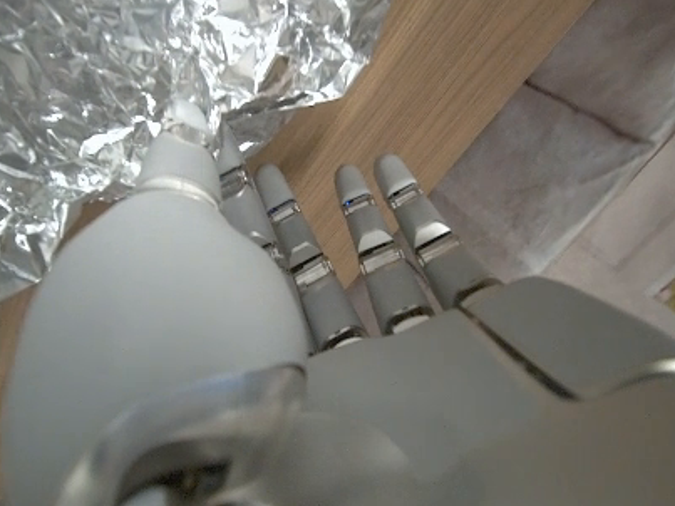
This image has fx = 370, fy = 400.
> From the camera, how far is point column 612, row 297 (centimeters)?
About 30.3 cm from the camera.
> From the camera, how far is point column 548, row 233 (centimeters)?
About 32.8 cm from the camera.
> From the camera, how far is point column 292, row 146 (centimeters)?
About 22.1 cm from the camera.
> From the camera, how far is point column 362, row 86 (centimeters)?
About 22.4 cm from the camera.
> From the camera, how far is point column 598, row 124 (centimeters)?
About 31.1 cm from the camera.
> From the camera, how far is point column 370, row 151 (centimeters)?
About 27.5 cm from the camera.
